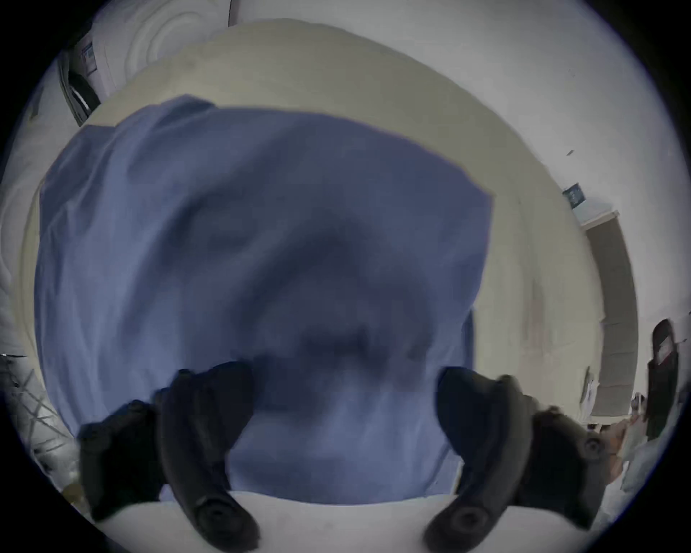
Could you estimate how far the spot at pixel (481, 164) is from the camera? [m] -> 0.199
Could you estimate how far the spot at pixel (474, 147) is from the camera? [m] -> 0.205
Could you estimate how far the spot at pixel (499, 215) is from the camera? [m] -> 0.184
